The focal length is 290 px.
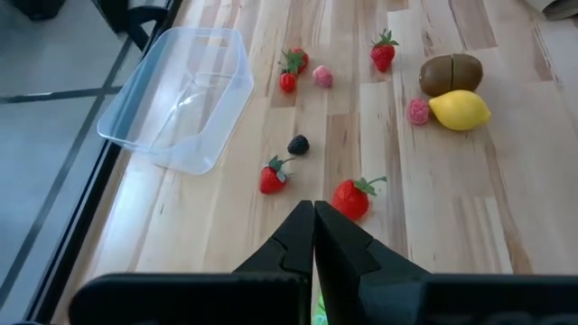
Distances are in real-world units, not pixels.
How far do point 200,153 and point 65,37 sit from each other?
2.898 m

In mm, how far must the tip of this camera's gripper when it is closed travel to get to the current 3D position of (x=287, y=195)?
230

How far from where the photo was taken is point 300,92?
40.8 centimetres

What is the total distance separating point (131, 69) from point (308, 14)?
1.941 metres

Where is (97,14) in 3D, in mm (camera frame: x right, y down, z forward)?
(-1669, -1293, 2484)

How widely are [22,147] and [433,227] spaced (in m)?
2.505

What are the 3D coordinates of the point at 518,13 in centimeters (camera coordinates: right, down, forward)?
(30.0, -20.1, 38.2)

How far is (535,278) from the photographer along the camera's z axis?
0.035 metres

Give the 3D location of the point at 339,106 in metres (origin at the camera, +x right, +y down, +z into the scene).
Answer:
(0.062, -0.077, 0.381)

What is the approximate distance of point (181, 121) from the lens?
17.07 inches

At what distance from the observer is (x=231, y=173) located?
37.0cm

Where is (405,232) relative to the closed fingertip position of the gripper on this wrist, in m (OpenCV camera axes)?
(0.104, 0.048, 0.180)

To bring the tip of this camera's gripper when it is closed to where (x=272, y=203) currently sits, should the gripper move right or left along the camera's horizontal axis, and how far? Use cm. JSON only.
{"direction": "left", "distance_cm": 3.2}

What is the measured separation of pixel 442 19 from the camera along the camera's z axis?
409 mm

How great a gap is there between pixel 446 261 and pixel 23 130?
263.7 centimetres

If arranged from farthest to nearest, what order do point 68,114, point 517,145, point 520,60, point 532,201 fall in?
point 68,114
point 520,60
point 517,145
point 532,201

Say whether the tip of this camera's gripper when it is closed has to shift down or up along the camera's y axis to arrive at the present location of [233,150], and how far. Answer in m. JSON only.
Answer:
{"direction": "up", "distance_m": 0.039}

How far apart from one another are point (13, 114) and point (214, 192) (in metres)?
2.607

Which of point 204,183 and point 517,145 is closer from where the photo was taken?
point 517,145

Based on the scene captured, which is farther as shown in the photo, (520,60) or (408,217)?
(520,60)

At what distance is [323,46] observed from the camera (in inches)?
17.32

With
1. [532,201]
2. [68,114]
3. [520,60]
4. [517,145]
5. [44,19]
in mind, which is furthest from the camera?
[44,19]

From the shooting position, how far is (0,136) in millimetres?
2003

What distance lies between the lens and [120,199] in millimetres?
393

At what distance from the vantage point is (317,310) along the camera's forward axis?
0.899 ft

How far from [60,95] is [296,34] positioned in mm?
2323

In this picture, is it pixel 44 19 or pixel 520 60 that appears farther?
pixel 44 19
